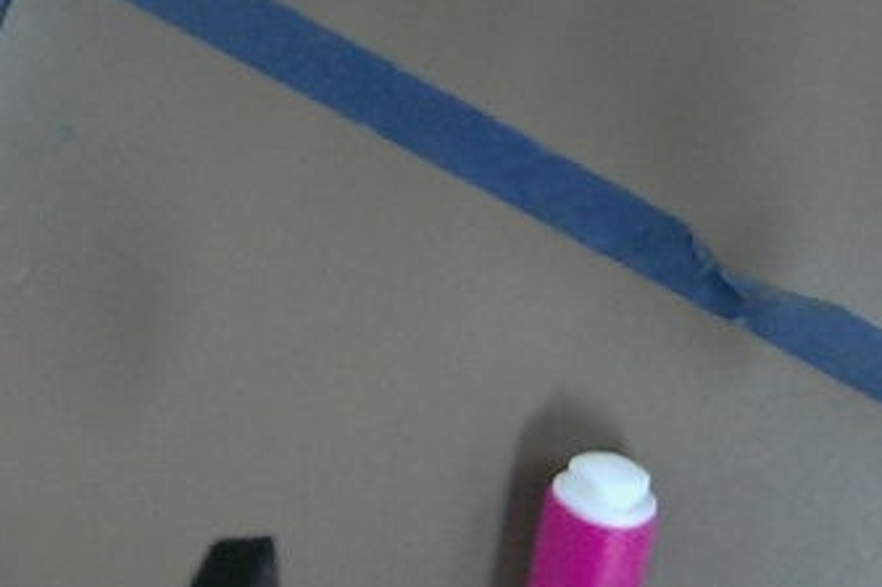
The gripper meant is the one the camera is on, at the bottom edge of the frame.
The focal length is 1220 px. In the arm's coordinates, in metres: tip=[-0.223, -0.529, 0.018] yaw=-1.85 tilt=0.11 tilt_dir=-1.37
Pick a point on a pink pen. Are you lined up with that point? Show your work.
Pink pen: at (601, 504)
Going straight down, the gripper lands at: (622, 514)
Offset right in the image ≈ -0.002 m
Offset up in the image ≈ 0.001 m
Image right, in the arm's axes = (cos(yaw), sin(yaw)) = (cos(-1.85), sin(-1.85)) = (-0.276, -0.961)
Image up, in the arm's axes = (-sin(yaw), cos(yaw)) = (0.961, -0.276)
Move = offset right * image right + offset up * image up = -0.002 * (-0.276, -0.961) + 0.001 * (0.961, -0.276) = (0.002, 0.002) m
Goal = tip + move = (-0.223, -0.529) + (0.002, 0.002) = (-0.221, -0.527) m
Length of the move = sqrt(0.002^2 + 0.002^2) = 0.003 m
Lined up (within 0.02 m)? 0.003 < 0.02, so yes
